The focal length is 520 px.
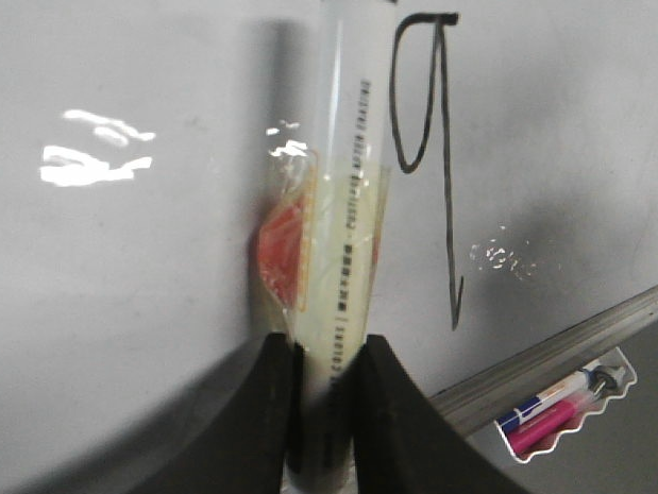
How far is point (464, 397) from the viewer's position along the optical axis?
7.72 inches

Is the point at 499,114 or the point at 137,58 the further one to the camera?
the point at 499,114

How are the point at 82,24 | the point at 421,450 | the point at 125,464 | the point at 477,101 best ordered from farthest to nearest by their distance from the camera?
the point at 477,101, the point at 125,464, the point at 82,24, the point at 421,450

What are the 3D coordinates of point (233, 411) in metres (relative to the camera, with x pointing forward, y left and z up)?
(0.083, 0.015, -0.025)

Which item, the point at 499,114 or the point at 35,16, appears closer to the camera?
the point at 35,16

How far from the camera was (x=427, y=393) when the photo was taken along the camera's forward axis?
187 mm

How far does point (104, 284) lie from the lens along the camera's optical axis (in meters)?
0.11

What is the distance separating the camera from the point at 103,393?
0.375ft

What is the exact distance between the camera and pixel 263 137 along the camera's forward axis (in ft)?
0.41

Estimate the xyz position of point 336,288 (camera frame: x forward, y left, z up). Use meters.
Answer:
(0.110, -0.002, -0.009)

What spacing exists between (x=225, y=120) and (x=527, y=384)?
0.17 m

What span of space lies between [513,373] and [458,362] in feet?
0.12

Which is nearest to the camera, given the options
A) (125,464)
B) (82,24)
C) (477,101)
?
(82,24)

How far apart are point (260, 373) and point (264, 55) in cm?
7.2

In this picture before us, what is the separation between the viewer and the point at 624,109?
23.8 centimetres

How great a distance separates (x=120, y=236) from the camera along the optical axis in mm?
109

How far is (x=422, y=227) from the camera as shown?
167mm

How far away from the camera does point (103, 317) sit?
111 mm

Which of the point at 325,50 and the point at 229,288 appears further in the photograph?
the point at 229,288

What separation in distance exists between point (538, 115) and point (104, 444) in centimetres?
17.5

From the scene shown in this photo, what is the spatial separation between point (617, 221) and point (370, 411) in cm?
21.6

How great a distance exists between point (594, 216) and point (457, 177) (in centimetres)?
10.4

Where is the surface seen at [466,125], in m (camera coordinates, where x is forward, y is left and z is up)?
(0.170, -0.045, 0.040)
